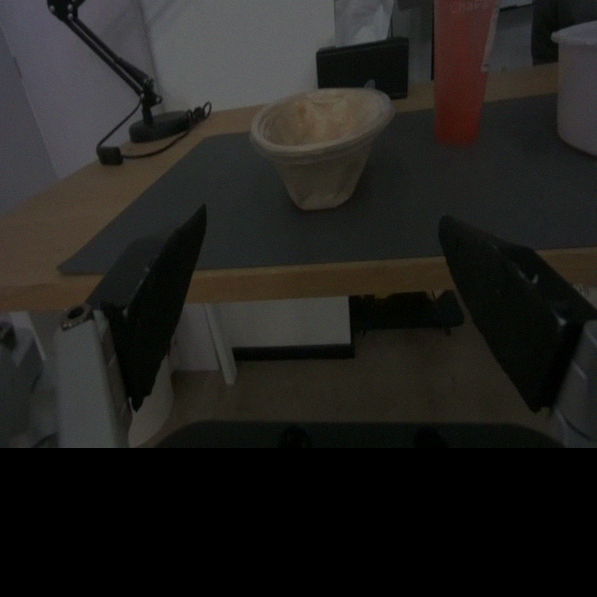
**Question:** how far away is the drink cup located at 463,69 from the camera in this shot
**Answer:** About 37.0 centimetres

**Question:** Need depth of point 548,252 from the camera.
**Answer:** About 22.8 centimetres

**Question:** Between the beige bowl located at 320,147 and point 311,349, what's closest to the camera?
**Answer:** The beige bowl located at 320,147

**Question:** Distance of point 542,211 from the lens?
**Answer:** About 26.4 centimetres

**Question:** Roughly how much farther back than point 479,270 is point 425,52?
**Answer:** About 263.5 centimetres

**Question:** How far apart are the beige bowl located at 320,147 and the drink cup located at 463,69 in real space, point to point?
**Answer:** About 23.9 centimetres

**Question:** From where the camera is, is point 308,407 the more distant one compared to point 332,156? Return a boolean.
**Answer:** True

